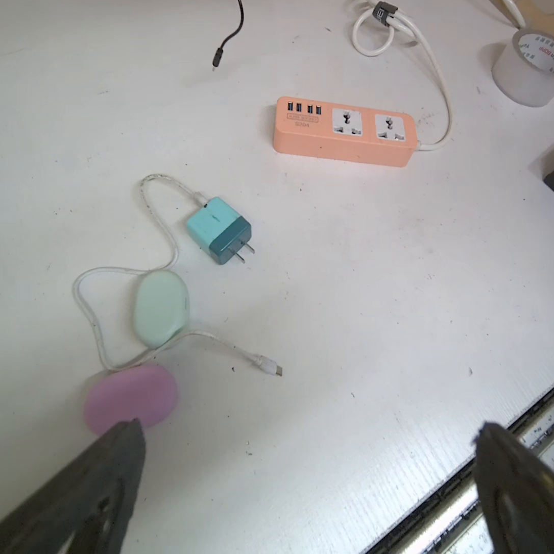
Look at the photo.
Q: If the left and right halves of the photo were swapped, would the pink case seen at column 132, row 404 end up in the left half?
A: no
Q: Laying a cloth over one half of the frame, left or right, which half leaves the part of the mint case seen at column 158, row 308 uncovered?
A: right
